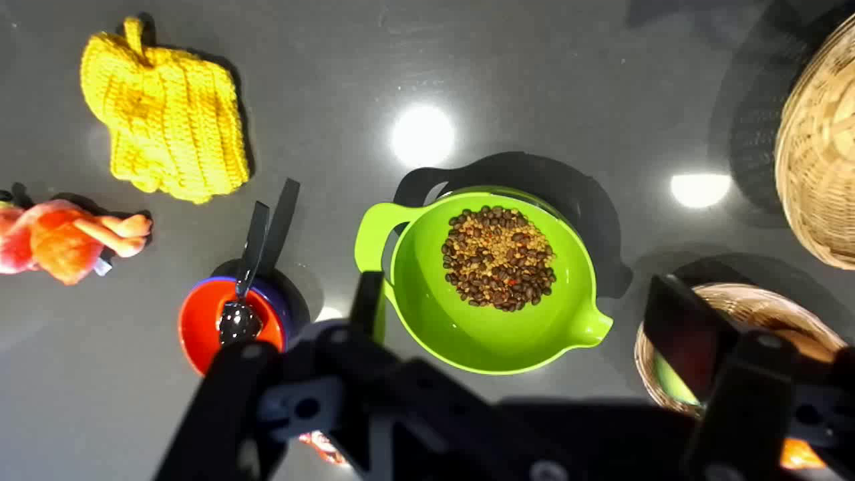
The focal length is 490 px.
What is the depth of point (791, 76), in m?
0.415
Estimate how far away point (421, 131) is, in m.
0.497
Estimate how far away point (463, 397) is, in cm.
8.8
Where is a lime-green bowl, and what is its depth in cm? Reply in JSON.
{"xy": [491, 341], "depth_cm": 51.9}
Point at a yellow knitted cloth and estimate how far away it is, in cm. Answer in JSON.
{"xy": [161, 95], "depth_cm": 50.0}
